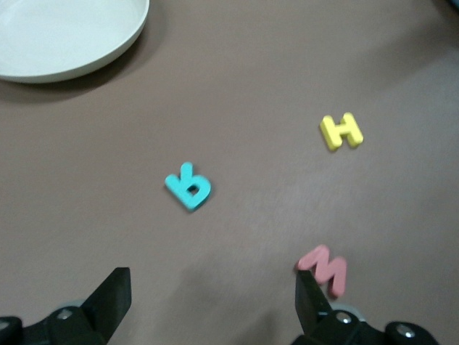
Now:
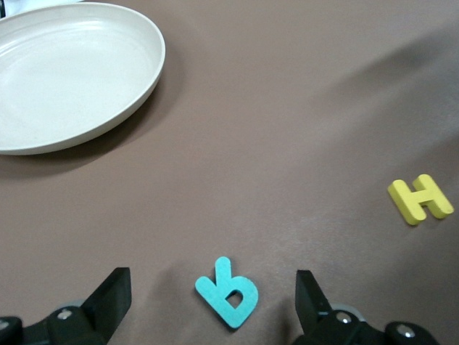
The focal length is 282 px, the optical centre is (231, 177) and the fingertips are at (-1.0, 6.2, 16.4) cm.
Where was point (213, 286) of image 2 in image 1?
[178, 181]
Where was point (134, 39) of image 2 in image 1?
out of view
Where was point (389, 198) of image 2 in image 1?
[318, 130]
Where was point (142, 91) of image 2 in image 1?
[130, 35]
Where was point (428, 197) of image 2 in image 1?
[347, 129]
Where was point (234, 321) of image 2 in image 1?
[191, 203]
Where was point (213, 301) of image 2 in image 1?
[177, 190]
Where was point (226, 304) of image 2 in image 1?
[186, 192]
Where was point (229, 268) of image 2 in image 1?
[191, 170]
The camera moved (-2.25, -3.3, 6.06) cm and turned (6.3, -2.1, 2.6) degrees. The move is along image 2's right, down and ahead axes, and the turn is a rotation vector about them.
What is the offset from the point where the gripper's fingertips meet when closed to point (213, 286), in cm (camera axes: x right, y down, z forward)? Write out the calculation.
Same point in image 1: (178, 181)
Lens distortion: small
Without the rotation = (178, 181) rotated by (-6.3, 2.1, -2.6) degrees = (189, 214)
Disparity in y = 214 - 286 = -72 px
Pixels from centre = 214 - 177 = 37 px
Depth = (focal length * move down - pixels from centre * move ahead) / disparity = (282 * (-3.3) - 37 * 6.06) / (-72) = (-930.6 - 224.22) / (-72) = -1154.82 / (-72) = 16.0 cm
Right of the camera = (x - centre x) * depth / focal length = (213 - 231) * 16.0 / 282 = -1.0 cm
Down from the camera = (y - centre y) * depth / focal length = (286 - 177) * 16.0 / 282 = 6.2 cm
Offset = (right, down, depth) - fingertips = (-1.0, 6.2, 16.0) - (-1.0, 6.2, 16.4) = (0.0, 0.0, -0.4) cm
If I closed now, would that point be between the fingertips? yes
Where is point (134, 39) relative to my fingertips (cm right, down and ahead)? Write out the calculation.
Same point in image 1: out of view, so can't triangulate
Estimated depth: about 28.6 cm
Right of the camera = (x - centre x) * depth / focal length = (134 - 231) * 28.6 / 282 = -9.8 cm
Down from the camera = (y - centre y) * depth / focal length = (39 - 177) * 28.6 / 282 = -14.0 cm
Offset = (right, down, depth) - fingertips = (-9.8, -14.0, 28.6) - (-1.0, 6.2, 16.4) = (-8.8, -20.2, 12.2) cm
If I closed now, would that point be between the fingertips? no
